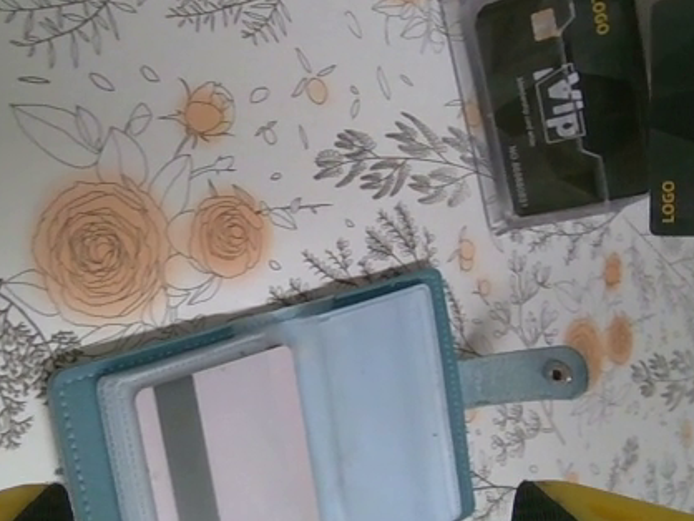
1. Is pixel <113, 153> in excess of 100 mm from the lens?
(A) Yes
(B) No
A
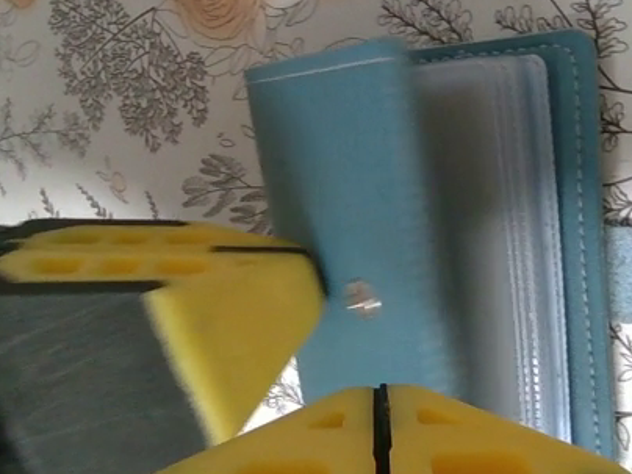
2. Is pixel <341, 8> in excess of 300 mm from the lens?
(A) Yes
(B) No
B
